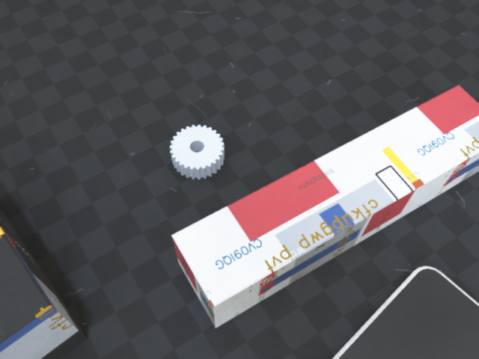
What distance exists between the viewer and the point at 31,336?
222 millimetres

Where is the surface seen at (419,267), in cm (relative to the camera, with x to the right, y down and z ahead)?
(10.6, 5.2, 29.0)

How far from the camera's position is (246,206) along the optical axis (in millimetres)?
263

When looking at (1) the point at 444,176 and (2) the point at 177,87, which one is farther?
(2) the point at 177,87

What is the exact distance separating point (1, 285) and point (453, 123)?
0.846 feet

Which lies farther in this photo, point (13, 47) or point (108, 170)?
point (13, 47)

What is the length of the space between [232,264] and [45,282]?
0.10 meters

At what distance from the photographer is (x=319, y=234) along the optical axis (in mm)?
255

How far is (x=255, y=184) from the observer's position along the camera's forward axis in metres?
0.32

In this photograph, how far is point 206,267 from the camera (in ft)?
0.81

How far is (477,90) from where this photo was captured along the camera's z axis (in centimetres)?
36.0

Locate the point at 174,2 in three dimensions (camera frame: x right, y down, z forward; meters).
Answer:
(-0.054, -0.146, 0.405)

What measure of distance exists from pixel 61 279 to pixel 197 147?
0.12 meters

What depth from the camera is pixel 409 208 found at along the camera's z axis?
0.980ft

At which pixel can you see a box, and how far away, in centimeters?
(328, 205), 26.4 centimeters

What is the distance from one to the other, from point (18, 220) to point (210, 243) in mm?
132

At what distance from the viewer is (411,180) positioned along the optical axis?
0.892 ft

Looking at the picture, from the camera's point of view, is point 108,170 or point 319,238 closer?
point 319,238
